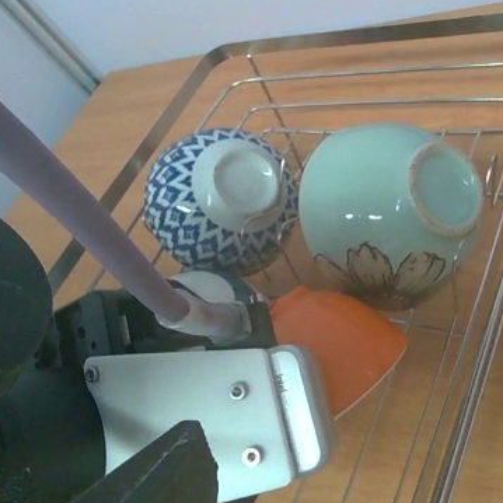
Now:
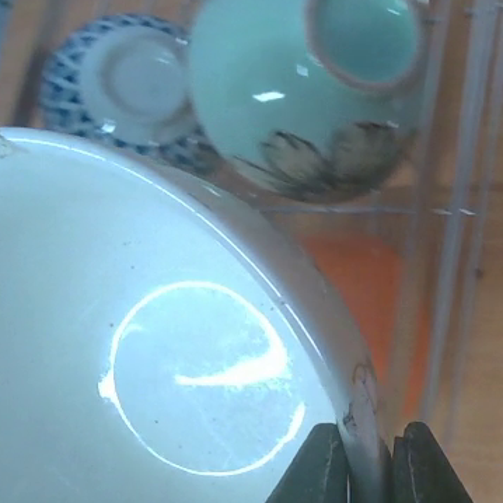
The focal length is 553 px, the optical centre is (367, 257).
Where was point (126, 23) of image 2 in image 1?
[239, 136]
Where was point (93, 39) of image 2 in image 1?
[212, 142]
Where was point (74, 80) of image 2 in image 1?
[190, 168]
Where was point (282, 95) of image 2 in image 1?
[377, 219]
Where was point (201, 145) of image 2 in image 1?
[268, 240]
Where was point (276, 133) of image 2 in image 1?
[364, 245]
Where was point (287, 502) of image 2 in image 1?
on the gripper
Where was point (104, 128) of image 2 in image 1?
[203, 209]
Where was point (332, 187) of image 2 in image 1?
[387, 296]
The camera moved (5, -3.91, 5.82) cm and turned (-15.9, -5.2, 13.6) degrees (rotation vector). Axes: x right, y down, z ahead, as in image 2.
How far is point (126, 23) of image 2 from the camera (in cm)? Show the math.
In image 1: (239, 136)
Lens distortion: small
With the camera's turn undone = (239, 136) rotated by (15.9, 5.2, -13.6) degrees = (235, -2)
Disparity in x = 235 − 126 = 109 px
Pixels from centre = 235 − 367 = -132 px
Depth = (focal length × move right − pixels from centre × move ahead) / disparity = (553 × 5 − (-132) × 5.82) / 109 = (2765 − (-768.24)) / 109 = 3533.24 / 109 = 32.4 cm
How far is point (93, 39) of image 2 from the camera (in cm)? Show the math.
In image 1: (212, 142)
Lens distortion: small
With the camera's turn undone = (212, 142) rotated by (15.9, 5.2, -13.6) degrees = (210, 13)
Disparity in x = 210 − 93 = 117 px
Pixels from centre = 210 − 367 = -157 px
Depth = (focal length × move right − pixels from centre × move ahead) / disparity = (553 × 5 − (-157) × 5.82) / 117 = (2765 − (-913.74)) / 117 = 3678.74 / 117 = 31.4 cm
